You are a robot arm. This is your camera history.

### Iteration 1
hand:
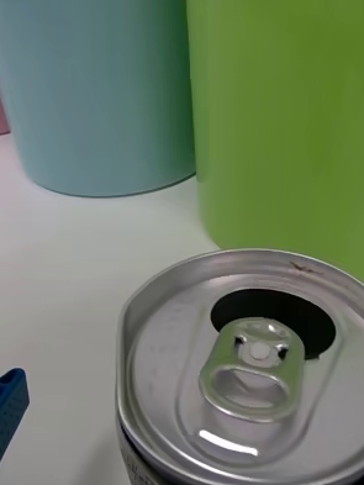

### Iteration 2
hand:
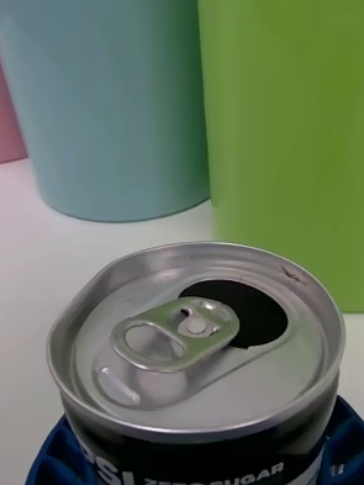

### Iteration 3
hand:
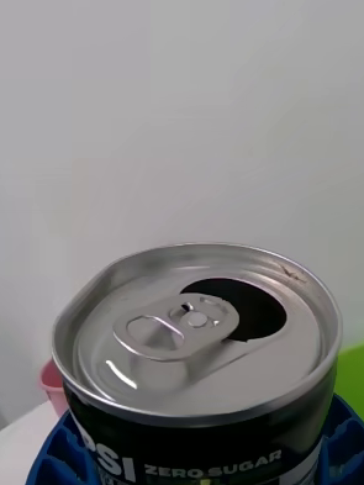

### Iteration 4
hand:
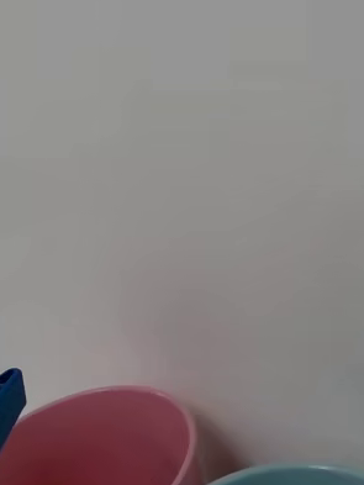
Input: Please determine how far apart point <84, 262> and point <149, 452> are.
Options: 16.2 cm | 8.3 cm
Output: 16.2 cm
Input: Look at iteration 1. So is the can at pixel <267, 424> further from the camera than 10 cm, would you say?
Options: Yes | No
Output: No
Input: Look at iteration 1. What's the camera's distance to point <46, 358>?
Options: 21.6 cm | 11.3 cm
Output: 21.6 cm
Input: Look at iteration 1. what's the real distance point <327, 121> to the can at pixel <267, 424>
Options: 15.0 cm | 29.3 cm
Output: 15.0 cm
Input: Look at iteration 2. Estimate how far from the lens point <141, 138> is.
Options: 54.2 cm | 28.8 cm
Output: 28.8 cm
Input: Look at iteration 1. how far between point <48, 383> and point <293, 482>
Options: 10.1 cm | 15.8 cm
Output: 15.8 cm
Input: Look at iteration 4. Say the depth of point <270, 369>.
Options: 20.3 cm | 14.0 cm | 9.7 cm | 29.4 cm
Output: 29.4 cm
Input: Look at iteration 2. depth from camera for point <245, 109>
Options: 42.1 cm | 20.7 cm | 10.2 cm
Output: 20.7 cm
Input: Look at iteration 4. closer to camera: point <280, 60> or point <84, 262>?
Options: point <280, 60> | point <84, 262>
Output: point <280, 60>
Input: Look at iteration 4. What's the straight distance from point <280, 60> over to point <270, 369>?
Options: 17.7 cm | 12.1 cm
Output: 17.7 cm
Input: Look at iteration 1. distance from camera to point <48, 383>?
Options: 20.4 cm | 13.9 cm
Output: 20.4 cm
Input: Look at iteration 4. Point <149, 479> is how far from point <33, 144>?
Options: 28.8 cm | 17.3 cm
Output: 28.8 cm
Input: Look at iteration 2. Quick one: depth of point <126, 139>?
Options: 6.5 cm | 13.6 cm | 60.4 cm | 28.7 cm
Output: 28.7 cm
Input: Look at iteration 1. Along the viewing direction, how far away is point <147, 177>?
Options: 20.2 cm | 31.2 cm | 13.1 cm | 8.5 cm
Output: 31.2 cm
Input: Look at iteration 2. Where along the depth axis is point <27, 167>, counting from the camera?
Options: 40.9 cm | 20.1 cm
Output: 40.9 cm
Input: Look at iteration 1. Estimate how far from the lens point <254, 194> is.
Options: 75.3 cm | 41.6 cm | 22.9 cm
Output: 22.9 cm
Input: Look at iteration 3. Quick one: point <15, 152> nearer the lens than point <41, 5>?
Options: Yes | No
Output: No
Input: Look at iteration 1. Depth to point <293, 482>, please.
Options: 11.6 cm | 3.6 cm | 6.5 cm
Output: 6.5 cm
